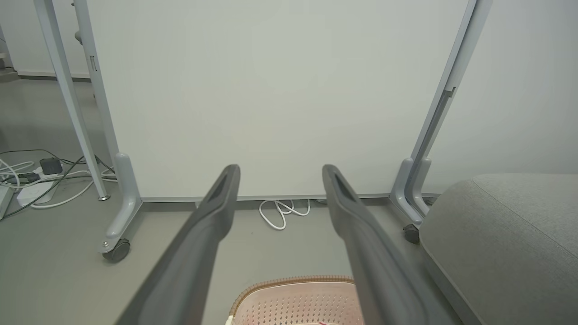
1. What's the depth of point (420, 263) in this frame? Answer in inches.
27.0 inches
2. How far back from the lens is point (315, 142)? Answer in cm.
71.7 centimeters
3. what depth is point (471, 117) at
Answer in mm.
759 millimeters
